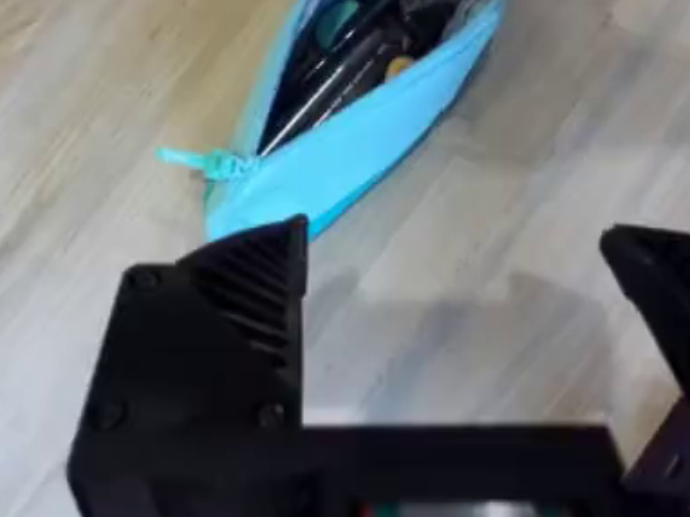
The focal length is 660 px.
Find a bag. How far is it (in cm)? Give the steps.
Position in the image: (315, 174)
Endpoints: (273, 48), (405, 152)
Size in pixels = sqrt((405 - 273)**2 + (152 - 48)**2) = 168 px
Real size ~ 10.8 cm
Depth = focal length * real size / size in pixels = 660 * 10.8 / 168 = 42.4 cm
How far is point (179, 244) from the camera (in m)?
0.46
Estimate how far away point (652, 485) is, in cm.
37.6
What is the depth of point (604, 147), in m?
0.44
